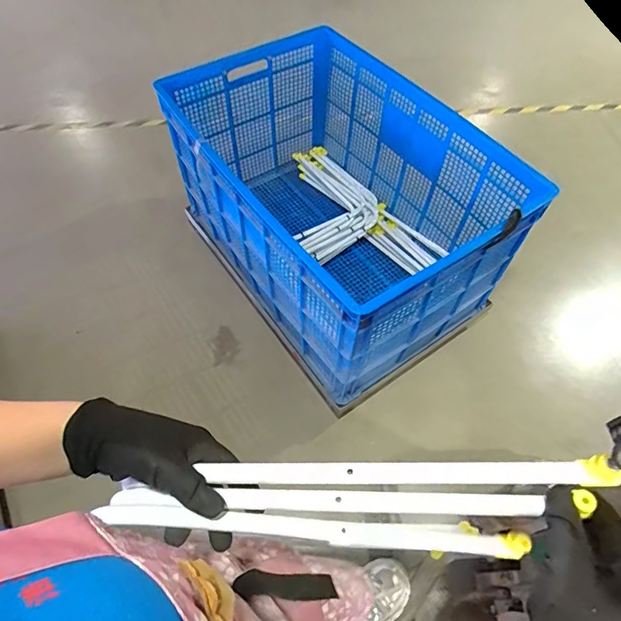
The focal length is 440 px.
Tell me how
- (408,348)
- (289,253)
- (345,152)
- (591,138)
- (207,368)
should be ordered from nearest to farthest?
1. (289,253)
2. (408,348)
3. (207,368)
4. (345,152)
5. (591,138)

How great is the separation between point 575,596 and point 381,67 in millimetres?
1531

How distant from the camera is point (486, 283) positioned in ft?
4.49

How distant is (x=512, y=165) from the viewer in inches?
47.98

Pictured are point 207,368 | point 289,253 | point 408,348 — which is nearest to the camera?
point 289,253

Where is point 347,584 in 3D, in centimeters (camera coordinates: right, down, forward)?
(5.9, 43.5, 69.7)

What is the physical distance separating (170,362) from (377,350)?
0.82 m

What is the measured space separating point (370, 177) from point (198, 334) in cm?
93.7

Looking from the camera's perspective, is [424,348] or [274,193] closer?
[424,348]

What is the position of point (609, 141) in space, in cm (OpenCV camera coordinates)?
(147.3, -83.4, 216.1)

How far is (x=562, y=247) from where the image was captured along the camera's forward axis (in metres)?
2.03

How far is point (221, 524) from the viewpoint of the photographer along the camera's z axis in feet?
1.22

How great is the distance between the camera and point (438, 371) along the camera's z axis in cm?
156.2

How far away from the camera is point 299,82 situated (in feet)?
5.42

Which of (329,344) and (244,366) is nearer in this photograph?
(329,344)

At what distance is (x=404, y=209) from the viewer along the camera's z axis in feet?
5.64

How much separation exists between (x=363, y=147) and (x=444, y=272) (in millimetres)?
944

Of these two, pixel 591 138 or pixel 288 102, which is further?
pixel 591 138

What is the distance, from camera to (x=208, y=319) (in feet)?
5.54

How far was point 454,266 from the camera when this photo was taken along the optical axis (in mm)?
1048

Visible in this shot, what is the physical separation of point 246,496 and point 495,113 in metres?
2.67

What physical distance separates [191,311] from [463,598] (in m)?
1.27

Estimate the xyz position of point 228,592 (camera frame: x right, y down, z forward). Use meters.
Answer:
(-0.052, 0.180, 0.280)
